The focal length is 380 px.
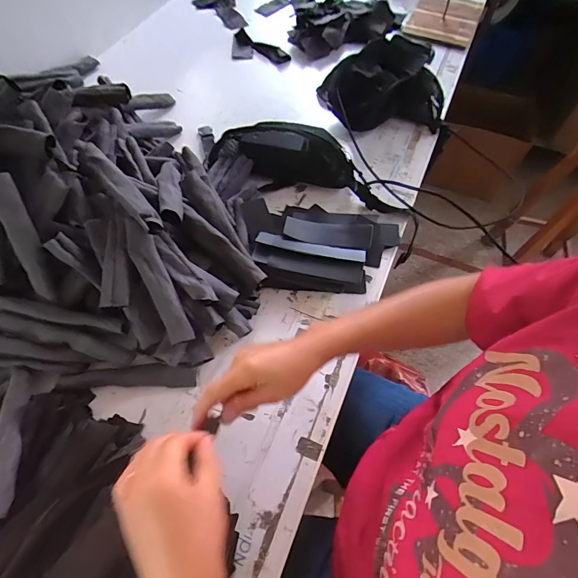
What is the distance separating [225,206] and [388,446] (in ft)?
1.466

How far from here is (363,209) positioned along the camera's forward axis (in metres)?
0.737

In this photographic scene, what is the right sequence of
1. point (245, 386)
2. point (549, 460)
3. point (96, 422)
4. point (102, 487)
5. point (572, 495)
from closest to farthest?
point (572, 495)
point (549, 460)
point (245, 386)
point (102, 487)
point (96, 422)

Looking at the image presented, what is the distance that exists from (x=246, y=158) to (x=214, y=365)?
37.9cm

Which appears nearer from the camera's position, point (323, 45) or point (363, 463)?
point (363, 463)

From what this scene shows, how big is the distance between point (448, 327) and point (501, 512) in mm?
236

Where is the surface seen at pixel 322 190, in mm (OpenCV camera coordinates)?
(67, -195, 753)

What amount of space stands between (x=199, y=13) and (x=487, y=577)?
1323mm

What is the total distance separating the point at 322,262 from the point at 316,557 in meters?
0.426

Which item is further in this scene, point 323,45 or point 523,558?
point 323,45

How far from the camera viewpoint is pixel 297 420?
528 millimetres

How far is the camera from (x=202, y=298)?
51.8 centimetres

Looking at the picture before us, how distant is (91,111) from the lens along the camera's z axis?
704 millimetres

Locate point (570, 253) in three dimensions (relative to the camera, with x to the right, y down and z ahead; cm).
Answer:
(124.2, -15.5, 167.3)

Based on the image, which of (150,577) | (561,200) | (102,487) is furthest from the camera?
(561,200)

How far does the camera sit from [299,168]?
74.2 cm

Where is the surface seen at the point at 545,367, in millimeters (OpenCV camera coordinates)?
(193, 59, 285)

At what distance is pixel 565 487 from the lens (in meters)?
0.218

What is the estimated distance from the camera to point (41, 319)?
51.3 cm

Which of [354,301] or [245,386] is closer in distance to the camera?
[245,386]

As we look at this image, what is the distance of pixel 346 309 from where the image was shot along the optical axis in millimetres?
625

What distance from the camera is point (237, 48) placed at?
986 millimetres

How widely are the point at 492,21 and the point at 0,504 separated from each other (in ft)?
7.798
